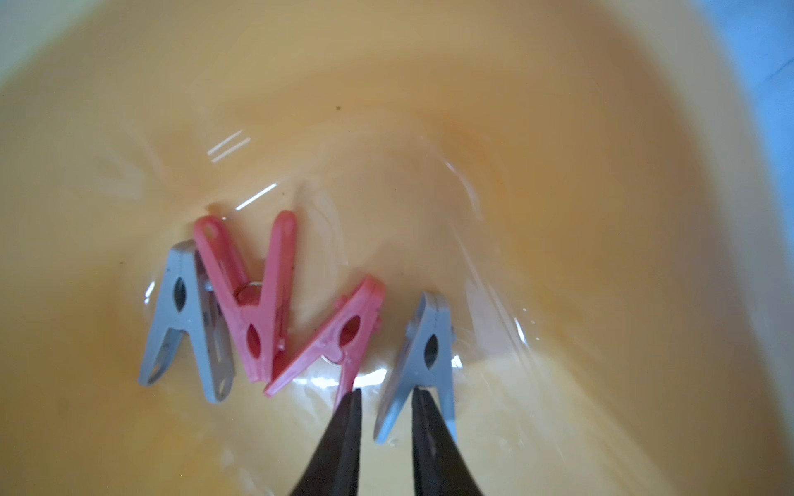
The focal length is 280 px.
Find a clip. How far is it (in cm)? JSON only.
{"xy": [340, 339], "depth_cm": 9.6}
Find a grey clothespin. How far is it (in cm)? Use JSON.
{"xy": [186, 312], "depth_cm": 9.7}
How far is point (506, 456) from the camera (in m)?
0.110
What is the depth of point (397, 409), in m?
0.097
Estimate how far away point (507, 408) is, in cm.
10.6
